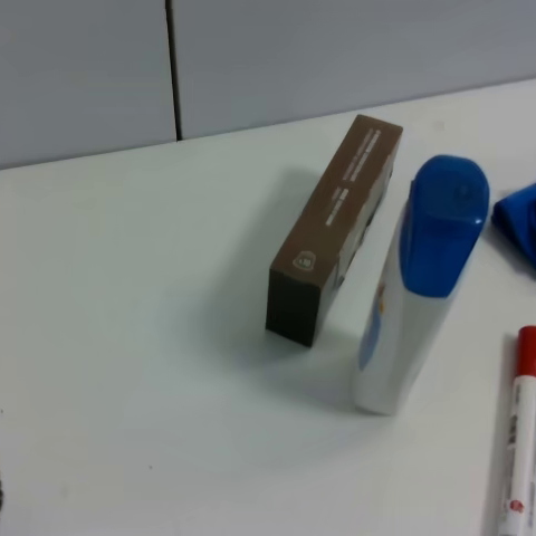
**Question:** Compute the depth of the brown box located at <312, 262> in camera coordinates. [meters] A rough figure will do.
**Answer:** ~0.39 meters

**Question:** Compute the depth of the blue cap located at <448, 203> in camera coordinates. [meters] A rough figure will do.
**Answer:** ~0.29 meters

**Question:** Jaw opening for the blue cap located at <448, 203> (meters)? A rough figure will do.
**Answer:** ~0.03 meters

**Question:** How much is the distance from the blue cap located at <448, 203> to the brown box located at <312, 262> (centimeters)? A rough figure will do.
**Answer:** ~11 centimeters

